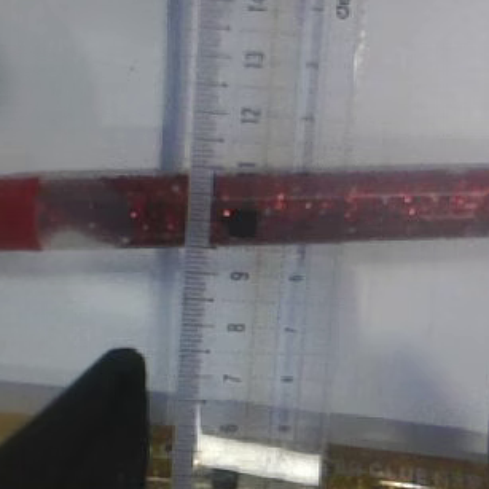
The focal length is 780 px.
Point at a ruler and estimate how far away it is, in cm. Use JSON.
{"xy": [268, 21], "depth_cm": 14.9}
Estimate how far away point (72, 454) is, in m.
0.09
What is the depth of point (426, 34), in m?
0.16
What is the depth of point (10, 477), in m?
0.08
